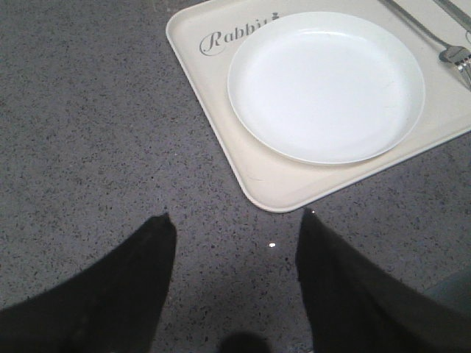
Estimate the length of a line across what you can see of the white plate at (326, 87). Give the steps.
Physical span: about 18.4 cm
Edges: (227, 87), (424, 87)
Span in pixels = 424 - 227 = 197 px
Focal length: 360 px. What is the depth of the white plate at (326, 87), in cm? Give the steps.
Depth = focal length * physical span / span in pixels = 360 * 18.4 / 197 = 33.6 cm
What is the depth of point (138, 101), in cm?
37.0
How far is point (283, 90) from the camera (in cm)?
36.3
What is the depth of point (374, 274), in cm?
8.4
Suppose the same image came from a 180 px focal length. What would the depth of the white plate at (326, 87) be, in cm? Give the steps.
Depth = focal length * physical span / span in pixels = 180 * 18.4 / 197 = 16.8 cm
